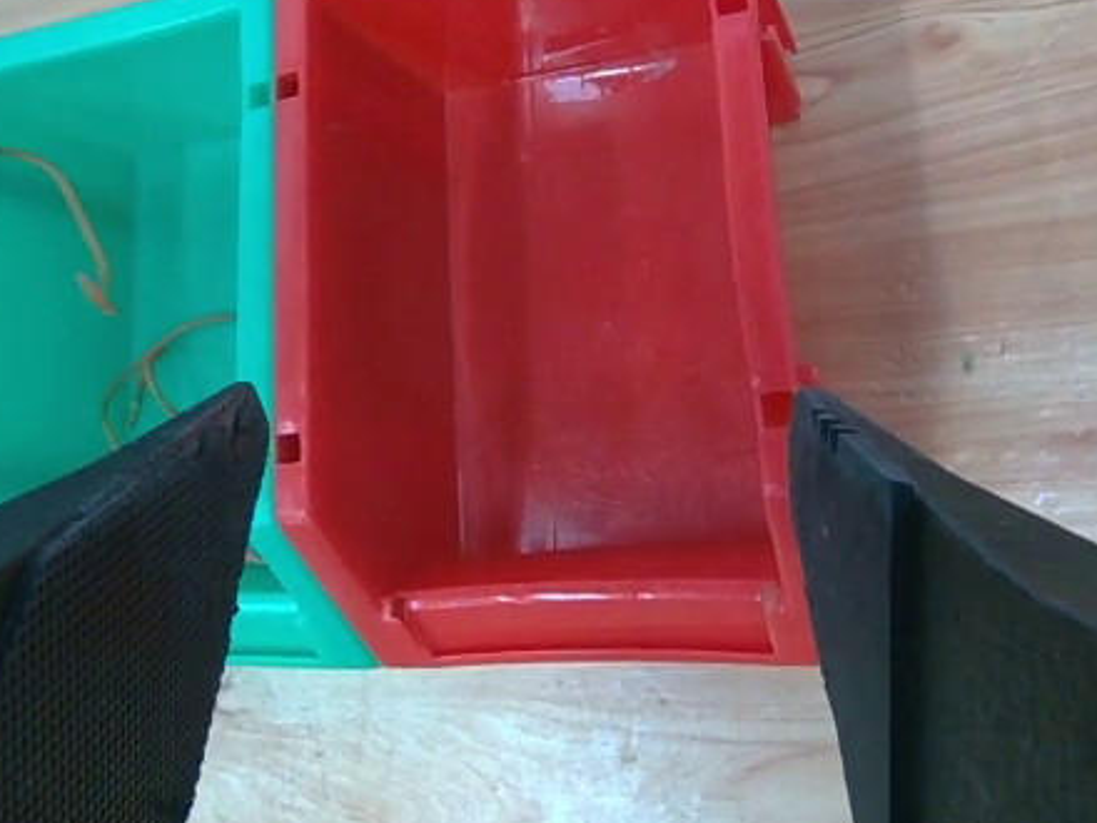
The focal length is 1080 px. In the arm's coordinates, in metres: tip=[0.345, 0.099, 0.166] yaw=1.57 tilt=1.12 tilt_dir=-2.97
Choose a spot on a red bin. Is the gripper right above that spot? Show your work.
Red bin: at (539, 370)
Where the gripper would land: (745, 466)
Gap right in the image ~ -0.059 m
Gap up in the image ~ 0.029 m
Image right, in the arm's axes = (cos(yaw), sin(yaw)) = (cos(1.57), sin(1.57)) = (0.001, 1.000)
Image up, in the arm's axes = (-sin(yaw), cos(yaw)) = (-1.000, 0.001)
Move = gap right * image right + gap up * image up = -0.059 * (0.001, 1.000) + 0.029 * (-1.000, 0.001) = (-0.029, -0.059) m
New position = tip + move = (0.345, 0.099) + (-0.029, -0.059) = (0.316, 0.040) m
Length of the move = sqrt((-0.029)**2 + (-0.059)**2) = 0.066 m
Lined up (within 0.02 m)? 0.066 >= 0.02, so no
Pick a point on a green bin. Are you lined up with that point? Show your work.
Green bin: at (120, 93)
Where the gripper would land: (745, 466)
Gap right in the image ~ -0.174 m
Gap up in the image ~ 0.111 m
Image right, in the arm's axes = (cos(yaw), sin(yaw)) = (cos(1.57), sin(1.57)) = (0.001, 1.000)
Image up, in the arm's axes = (-sin(yaw), cos(yaw)) = (-1.000, 0.001)
Move = gap right * image right + gap up * image up = -0.174 * (0.001, 1.000) + 0.111 * (-1.000, 0.001) = (-0.111, -0.174) m
New position = tip + move = (0.345, 0.099) + (-0.111, -0.174) = (0.234, -0.075) m
Length of the move = sqrt((-0.111)**2 + (-0.174)**2) = 0.206 m
Lined up (within 0.02 m)? 0.206 >= 0.02, so no
